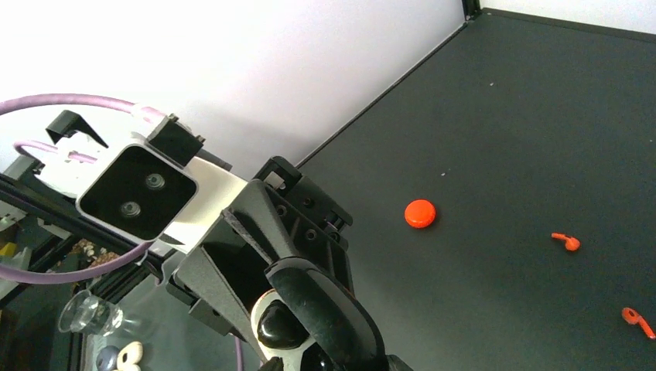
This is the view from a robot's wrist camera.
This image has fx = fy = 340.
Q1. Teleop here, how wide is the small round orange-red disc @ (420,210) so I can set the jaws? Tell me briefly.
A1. It's about 4.9 cm across.

